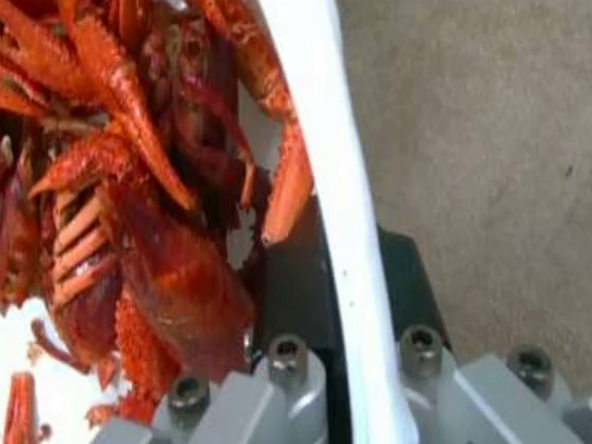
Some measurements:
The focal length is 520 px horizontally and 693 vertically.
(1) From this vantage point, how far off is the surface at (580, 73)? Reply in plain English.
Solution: The scene depth at the surface at (580, 73) is 62.4 centimetres.
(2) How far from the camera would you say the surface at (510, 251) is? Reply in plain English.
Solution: Along the camera's viewing axis, the surface at (510, 251) is 68.2 centimetres out.
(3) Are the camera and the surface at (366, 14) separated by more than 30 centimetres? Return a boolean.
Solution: True
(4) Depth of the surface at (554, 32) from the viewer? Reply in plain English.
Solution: The scene depth at the surface at (554, 32) is 62.6 centimetres.
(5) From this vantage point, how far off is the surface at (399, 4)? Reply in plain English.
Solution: Along the camera's viewing axis, the surface at (399, 4) is 67.4 centimetres out.
